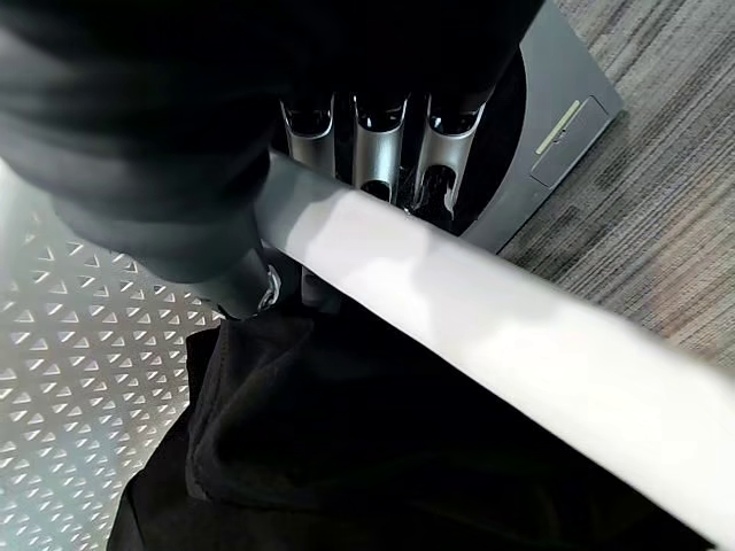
the spot at pixel (244,312) depth (from camera) (millimeters):
102
larger camera distance the spot at pixel (470,307) or the spot at pixel (687,171):
spot at pixel (687,171)
farther object (the spot at pixel (706,119) | the spot at pixel (100,245)):
spot at pixel (706,119)
the spot at pixel (517,211) camera range (millimeters):
626
the spot at pixel (458,177) range from camera (millimeters):
120
